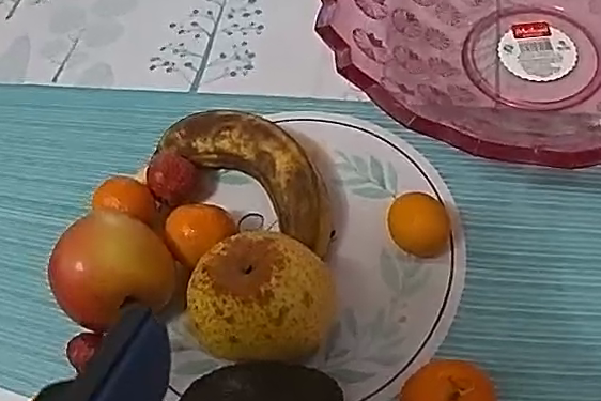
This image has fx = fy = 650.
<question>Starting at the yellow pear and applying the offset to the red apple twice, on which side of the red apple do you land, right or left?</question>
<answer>left</answer>
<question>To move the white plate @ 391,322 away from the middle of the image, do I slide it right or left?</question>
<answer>right</answer>
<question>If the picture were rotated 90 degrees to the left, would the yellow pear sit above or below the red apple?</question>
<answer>above</answer>
